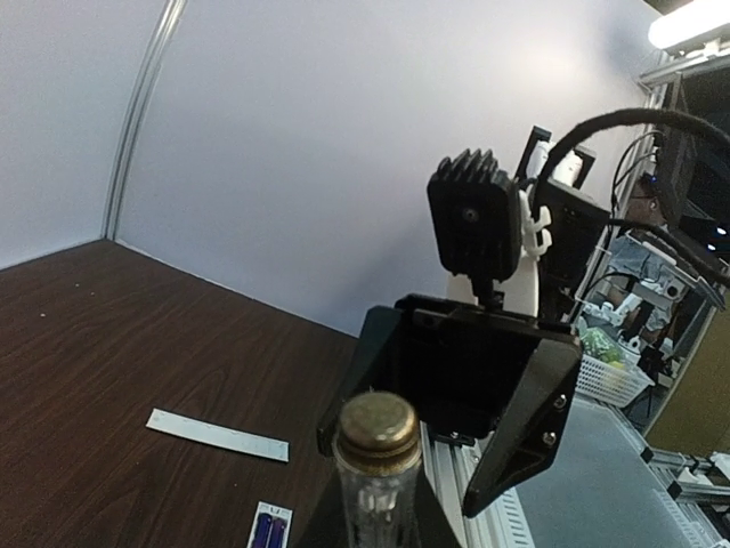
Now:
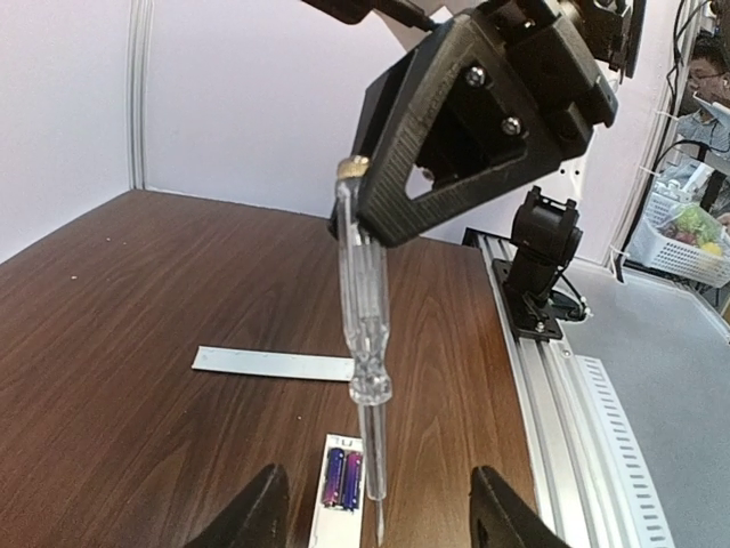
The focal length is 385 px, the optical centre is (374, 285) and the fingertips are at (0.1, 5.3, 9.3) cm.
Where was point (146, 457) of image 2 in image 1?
[101, 494]
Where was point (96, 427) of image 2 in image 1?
[56, 460]
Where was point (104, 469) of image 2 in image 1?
[62, 498]
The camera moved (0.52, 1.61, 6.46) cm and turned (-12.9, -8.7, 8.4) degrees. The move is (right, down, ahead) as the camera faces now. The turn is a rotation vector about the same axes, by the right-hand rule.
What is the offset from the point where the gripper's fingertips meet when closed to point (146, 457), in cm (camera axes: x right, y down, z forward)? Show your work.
In image 1: (101, 494)
Lens distortion: too large to triangulate
Estimated depth ≈ 22.8 cm
Right of the camera ≈ -16.6 cm
Down from the camera ≈ 12.5 cm
Offset = (right, down, depth) - fingertips = (-16.6, 12.5, 22.8) - (0.1, 5.3, 9.3) = (-16.7, 7.2, 13.5) cm
Between the fingers? no
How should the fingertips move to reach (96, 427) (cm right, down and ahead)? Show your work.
In image 1: (56, 460)
Lens distortion: too large to triangulate
Estimated depth ≈ 23.5 cm
Right of the camera ≈ -22.0 cm
Down from the camera ≈ 11.2 cm
Offset = (right, down, depth) - fingertips = (-22.0, 11.2, 23.5) - (0.1, 5.3, 9.3) = (-22.1, 5.9, 14.2) cm
Between the fingers? no
